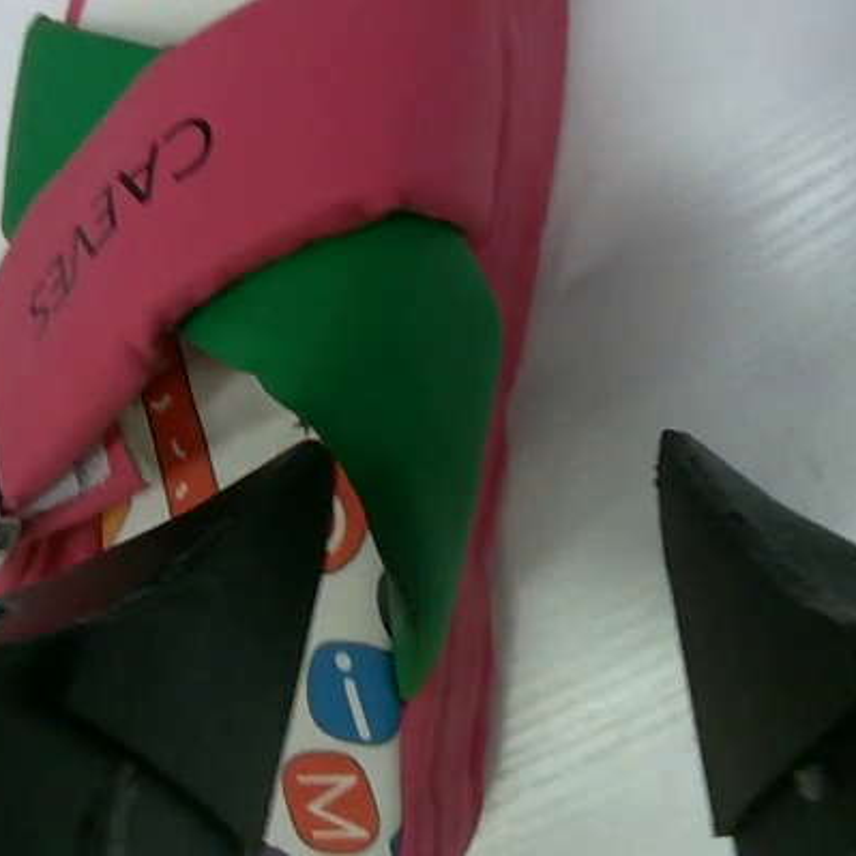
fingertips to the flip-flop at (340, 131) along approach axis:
12 mm
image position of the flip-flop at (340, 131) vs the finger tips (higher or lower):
higher
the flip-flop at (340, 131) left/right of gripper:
left
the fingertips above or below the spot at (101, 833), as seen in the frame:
above
